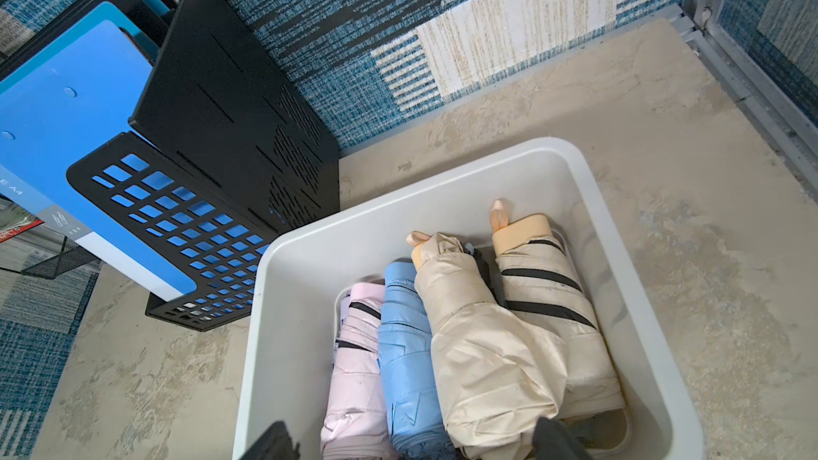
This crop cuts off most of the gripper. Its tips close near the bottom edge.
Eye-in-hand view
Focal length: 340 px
How far should the hand move laterally to line up with the storage box at (339, 251) (mm)? Reply in plain English.
Answer: Centering the tool tip on the storage box at (339, 251) calls for a sideways translation of 77 millimetres left.
How much further along its pointing direction must the tool tip go to reach the level of the storage box at (339, 251) (mm)? Reply in plain English.
Answer: For the fingertips to be even with the storage box at (339, 251), the arm must advance 243 millimetres.
